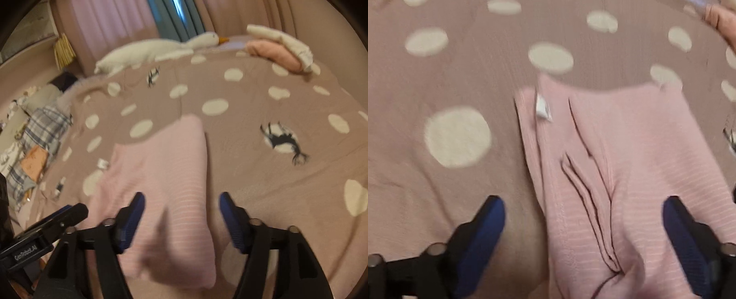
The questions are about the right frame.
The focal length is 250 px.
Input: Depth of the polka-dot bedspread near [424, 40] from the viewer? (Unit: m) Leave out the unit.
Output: 0.311
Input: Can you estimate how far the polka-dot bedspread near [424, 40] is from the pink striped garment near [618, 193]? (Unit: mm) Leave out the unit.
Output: 338
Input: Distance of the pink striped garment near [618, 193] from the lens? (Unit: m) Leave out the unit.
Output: 0.186
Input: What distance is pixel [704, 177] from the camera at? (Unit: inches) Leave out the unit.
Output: 7.7
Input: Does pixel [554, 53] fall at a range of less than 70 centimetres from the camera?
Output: yes
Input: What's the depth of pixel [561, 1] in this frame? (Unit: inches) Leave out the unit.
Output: 18.1
